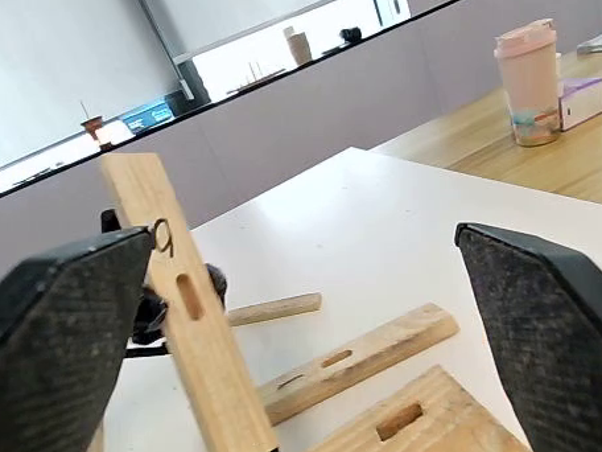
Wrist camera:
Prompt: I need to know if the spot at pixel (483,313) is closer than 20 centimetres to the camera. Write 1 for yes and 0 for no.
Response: 1

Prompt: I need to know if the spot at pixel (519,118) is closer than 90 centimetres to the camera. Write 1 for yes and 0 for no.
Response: 1

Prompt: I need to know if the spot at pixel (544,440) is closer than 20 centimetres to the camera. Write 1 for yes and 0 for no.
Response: 1

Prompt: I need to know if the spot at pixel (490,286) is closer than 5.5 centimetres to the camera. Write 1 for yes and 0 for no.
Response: 0

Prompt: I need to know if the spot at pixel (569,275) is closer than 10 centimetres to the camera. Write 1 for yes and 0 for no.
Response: 1

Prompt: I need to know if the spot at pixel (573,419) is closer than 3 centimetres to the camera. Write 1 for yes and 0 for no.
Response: 0

